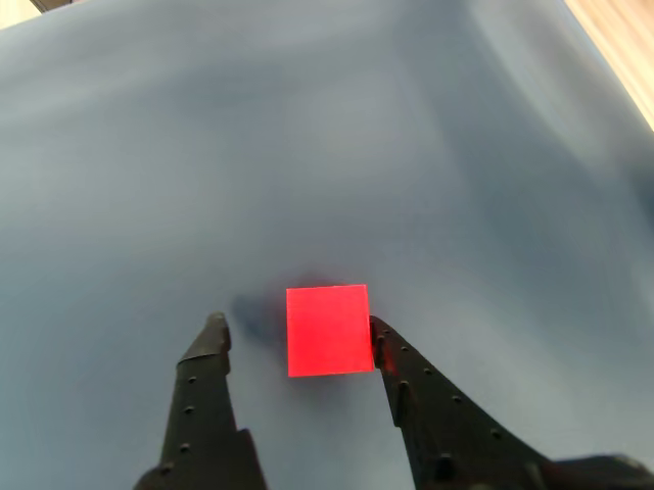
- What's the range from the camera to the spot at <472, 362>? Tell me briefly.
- Close to 14.4 cm.
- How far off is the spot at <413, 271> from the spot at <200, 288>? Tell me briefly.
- Roughly 13.1 cm.
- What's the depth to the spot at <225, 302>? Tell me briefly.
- 15.1 cm from the camera.
